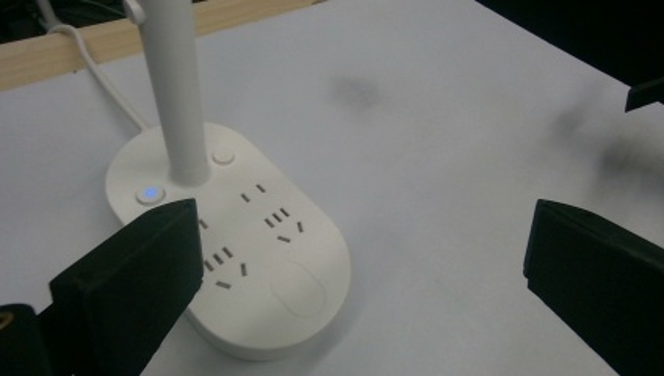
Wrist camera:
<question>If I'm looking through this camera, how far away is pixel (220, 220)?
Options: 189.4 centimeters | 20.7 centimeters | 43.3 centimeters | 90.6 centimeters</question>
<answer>20.7 centimeters</answer>
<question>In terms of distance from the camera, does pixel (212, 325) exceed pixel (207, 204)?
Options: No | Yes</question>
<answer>No</answer>
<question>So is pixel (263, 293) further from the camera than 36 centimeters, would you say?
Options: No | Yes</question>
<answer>No</answer>
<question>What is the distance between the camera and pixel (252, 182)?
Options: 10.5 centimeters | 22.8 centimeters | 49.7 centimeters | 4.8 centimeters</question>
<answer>22.8 centimeters</answer>
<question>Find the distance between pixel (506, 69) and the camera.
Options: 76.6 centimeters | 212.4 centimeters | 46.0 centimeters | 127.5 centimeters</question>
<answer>46.0 centimeters</answer>
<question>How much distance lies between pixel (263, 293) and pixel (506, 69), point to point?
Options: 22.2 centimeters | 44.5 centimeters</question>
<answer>44.5 centimeters</answer>
